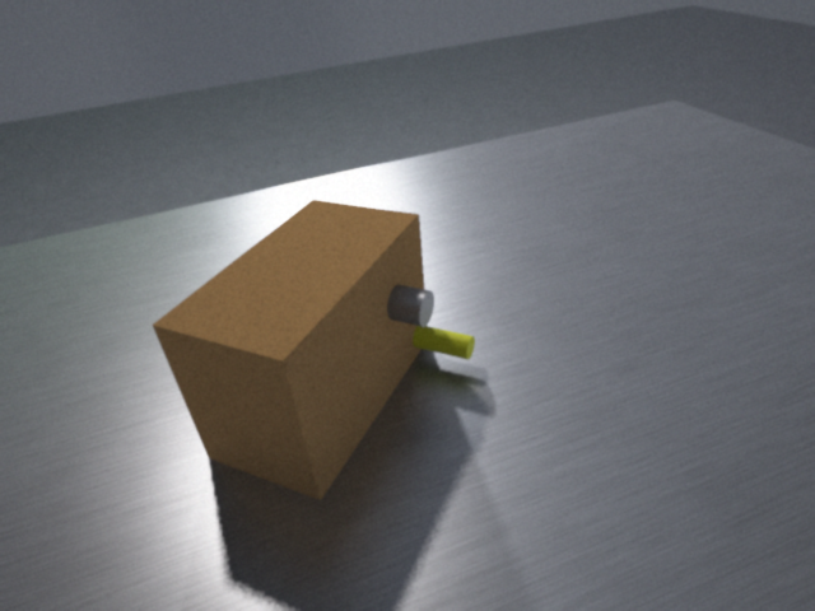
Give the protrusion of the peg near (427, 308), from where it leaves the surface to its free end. 16 mm
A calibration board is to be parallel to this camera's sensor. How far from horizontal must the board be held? 54°
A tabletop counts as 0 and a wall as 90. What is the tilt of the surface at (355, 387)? 90°
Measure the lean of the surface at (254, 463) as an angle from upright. 0°
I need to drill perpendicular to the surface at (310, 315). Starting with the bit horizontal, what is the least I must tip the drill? 90°
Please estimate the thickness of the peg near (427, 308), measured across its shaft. 17 mm
